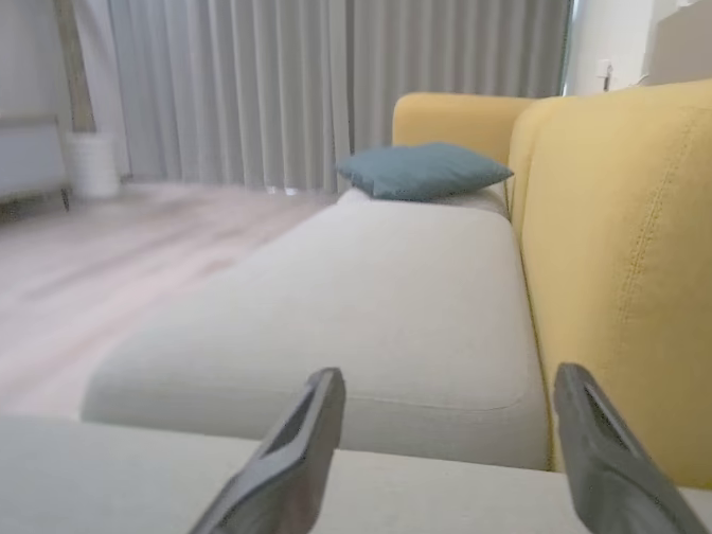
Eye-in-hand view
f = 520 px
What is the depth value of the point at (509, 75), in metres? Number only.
3.42

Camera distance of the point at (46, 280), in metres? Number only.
2.00

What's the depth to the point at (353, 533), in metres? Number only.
0.32

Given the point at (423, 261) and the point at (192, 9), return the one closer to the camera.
point at (423, 261)

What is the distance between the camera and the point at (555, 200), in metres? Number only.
0.84

